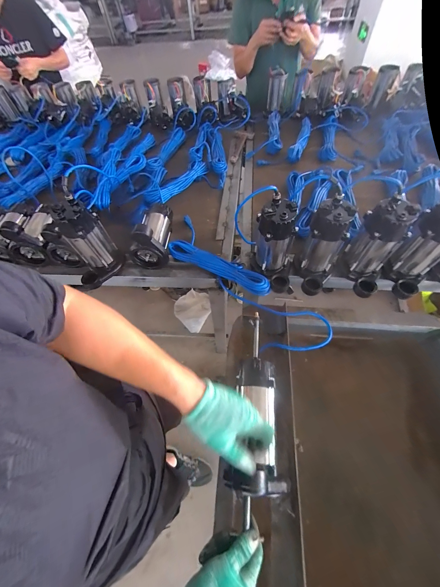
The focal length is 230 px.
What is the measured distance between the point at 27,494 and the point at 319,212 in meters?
0.65

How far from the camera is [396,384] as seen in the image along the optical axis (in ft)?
2.16

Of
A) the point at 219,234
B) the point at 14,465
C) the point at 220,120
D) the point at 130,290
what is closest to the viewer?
the point at 14,465

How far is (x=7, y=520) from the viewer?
0.16 metres

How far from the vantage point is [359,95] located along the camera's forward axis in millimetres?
1098

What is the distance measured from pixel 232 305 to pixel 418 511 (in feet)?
3.80

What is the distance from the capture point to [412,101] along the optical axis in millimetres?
1088

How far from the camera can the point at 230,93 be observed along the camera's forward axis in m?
1.14

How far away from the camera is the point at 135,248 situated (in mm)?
697

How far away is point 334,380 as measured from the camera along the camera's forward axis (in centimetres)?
75.0

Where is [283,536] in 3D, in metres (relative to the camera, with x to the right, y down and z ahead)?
(0.118, 0.454, 0.430)

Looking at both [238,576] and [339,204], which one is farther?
[339,204]

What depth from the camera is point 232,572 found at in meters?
0.33

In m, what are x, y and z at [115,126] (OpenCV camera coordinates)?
(-0.618, -0.983, 1.354)

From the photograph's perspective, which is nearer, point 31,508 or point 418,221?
point 31,508

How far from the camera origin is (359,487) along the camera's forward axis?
0.59 meters

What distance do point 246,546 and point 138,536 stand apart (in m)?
0.17

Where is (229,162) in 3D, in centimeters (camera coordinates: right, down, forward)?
(4.4, -59.8, 104.4)

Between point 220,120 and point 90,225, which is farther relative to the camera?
point 220,120

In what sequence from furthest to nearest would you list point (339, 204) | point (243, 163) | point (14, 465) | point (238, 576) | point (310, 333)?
point (243, 163) → point (310, 333) → point (339, 204) → point (238, 576) → point (14, 465)

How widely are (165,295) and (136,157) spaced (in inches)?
34.70

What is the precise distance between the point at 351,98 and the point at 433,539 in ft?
5.25

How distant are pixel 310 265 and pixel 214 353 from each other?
92.2 cm
